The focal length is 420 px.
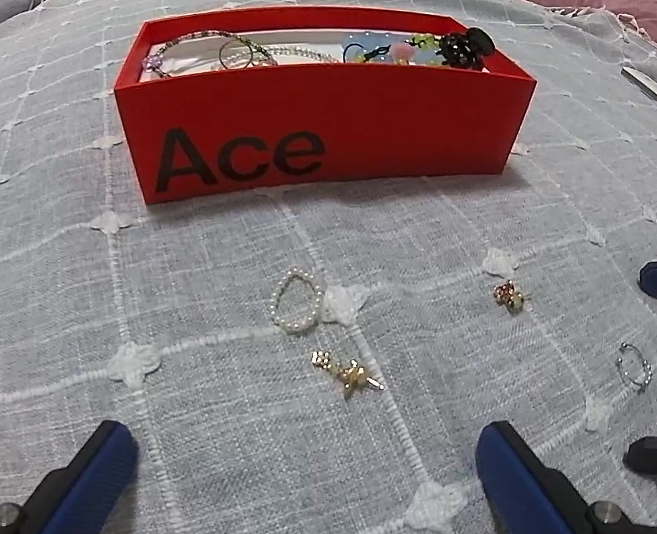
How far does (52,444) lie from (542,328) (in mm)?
170

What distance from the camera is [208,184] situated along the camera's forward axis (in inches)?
6.65

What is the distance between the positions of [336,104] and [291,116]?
18mm

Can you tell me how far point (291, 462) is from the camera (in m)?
0.102

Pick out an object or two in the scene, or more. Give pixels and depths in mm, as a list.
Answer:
- grey woven bedspread (254, 525): 89 mm
- red box (321, 114): 156 mm

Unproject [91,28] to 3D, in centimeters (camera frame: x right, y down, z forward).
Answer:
(-26.9, -29.0, 36.9)

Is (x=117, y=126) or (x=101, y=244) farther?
(x=117, y=126)

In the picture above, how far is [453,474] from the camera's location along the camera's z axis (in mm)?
102

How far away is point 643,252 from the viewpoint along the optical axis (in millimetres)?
177

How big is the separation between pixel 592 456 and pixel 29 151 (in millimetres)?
307

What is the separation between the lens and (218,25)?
0.630 ft

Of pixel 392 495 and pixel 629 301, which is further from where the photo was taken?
pixel 629 301

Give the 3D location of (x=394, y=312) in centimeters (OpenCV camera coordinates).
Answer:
(2.2, 1.5, 13.7)

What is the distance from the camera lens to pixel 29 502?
5.9cm

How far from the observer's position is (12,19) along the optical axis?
0.438m

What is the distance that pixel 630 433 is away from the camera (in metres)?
0.111

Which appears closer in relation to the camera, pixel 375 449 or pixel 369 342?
pixel 375 449

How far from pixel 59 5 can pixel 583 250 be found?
0.773 m
